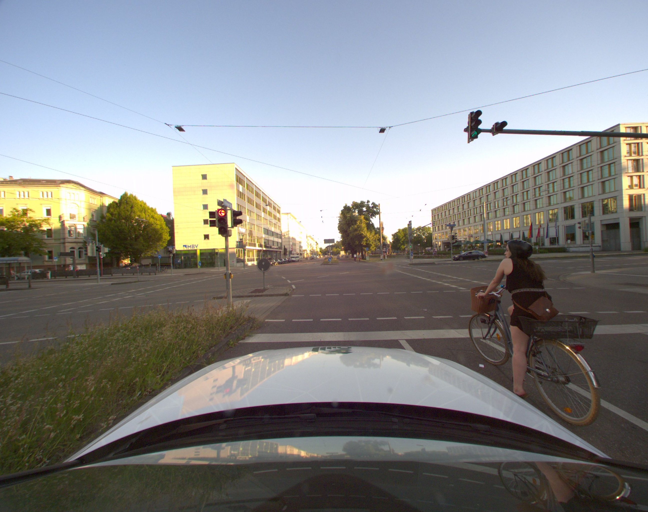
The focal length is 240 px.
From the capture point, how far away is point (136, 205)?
157ft

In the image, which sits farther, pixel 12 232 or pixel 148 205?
pixel 148 205

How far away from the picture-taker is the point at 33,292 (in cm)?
1696

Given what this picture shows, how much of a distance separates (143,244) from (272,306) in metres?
52.4

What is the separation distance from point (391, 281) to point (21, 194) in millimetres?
65831

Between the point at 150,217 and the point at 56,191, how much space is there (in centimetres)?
1462

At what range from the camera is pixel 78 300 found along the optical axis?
12511 millimetres

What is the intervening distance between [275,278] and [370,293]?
9805 millimetres

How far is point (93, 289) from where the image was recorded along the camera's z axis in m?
17.2

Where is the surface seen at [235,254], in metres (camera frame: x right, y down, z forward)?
(-20.68, -0.12, 53.71)

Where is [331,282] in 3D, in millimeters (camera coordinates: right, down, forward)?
(175, 1601, 14093)

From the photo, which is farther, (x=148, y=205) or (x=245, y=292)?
(x=148, y=205)

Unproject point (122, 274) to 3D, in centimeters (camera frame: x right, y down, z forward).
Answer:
(-2689, 253, 3170)

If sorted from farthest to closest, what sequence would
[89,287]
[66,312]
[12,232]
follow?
[12,232] > [89,287] > [66,312]

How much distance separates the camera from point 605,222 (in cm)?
4687

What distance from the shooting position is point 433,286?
11.4 metres

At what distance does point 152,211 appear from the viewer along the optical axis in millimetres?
50642

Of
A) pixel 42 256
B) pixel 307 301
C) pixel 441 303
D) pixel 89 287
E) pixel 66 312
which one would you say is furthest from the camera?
pixel 42 256

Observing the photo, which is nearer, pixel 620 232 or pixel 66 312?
pixel 66 312

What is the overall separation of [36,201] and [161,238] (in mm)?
19714

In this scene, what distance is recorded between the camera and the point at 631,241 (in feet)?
143

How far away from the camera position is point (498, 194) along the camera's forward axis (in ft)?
251

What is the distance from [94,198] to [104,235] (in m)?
13.6
